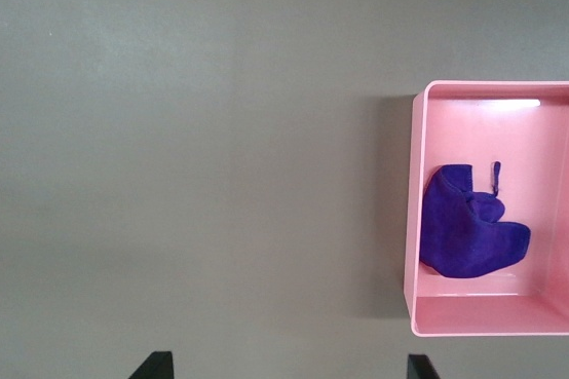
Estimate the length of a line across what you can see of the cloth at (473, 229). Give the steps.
Actual size ≈ 15.6 cm
Edges: (471, 167), (476, 276)
Apparent size = √((476 - 471)² + (276 - 167)²) = 109 px
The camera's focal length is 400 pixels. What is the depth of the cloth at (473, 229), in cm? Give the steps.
Distance from the camera = focal length · actual size / apparent size = 400 · 15.6 / 109 = 57.2 cm
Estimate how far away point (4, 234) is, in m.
0.591
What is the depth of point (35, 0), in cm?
51.5
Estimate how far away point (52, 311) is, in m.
0.622
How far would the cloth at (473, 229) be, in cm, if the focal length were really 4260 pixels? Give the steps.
Distance from the camera = focal length · actual size / apparent size = 4260 · 15.6 / 109 = 609.7 cm
